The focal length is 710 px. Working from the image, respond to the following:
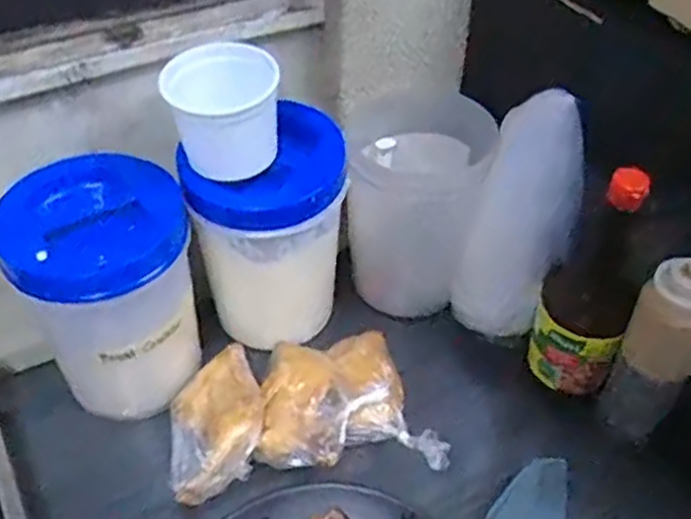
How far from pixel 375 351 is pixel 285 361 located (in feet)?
0.32

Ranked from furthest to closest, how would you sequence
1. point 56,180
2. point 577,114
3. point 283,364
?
point 283,364
point 56,180
point 577,114

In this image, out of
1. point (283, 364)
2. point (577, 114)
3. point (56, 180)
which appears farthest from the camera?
point (283, 364)

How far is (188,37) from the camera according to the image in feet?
2.26

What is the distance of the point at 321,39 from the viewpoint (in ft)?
2.46

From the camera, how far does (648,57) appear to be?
1.994 ft

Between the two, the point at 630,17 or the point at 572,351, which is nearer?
the point at 630,17

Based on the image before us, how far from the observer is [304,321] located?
888 millimetres

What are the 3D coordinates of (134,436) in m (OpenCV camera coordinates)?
(-0.230, 0.193, 0.782)

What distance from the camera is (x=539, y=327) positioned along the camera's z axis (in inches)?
28.32

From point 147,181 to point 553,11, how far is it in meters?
0.42

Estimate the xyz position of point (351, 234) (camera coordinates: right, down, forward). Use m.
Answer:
(0.007, -0.028, 0.805)

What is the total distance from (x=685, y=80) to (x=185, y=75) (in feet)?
1.39

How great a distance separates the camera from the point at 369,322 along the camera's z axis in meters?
0.87

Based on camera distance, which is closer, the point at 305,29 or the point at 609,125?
the point at 609,125

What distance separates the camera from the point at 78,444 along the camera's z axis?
0.77 metres

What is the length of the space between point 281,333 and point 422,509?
31.1 centimetres

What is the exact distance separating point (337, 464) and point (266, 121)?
0.33 meters

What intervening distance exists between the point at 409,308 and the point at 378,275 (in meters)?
0.06

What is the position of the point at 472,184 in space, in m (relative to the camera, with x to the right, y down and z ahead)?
(0.127, -0.075, 0.711)

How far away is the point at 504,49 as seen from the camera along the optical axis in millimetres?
785

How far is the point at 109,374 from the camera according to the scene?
0.71m

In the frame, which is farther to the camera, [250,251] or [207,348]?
[207,348]
